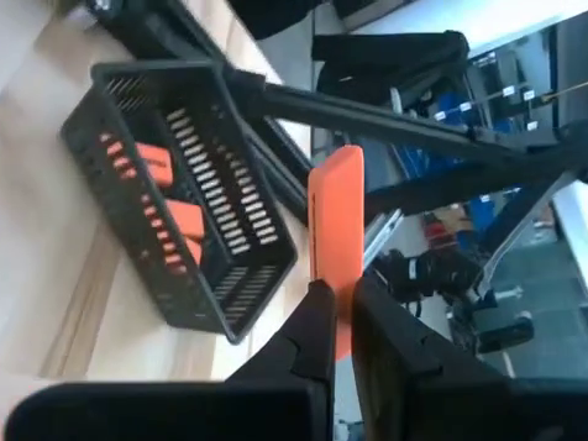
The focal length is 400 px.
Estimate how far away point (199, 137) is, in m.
0.276
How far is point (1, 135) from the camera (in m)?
0.184
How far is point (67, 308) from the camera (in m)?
0.192
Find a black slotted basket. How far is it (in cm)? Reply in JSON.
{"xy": [183, 93], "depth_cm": 26.4}
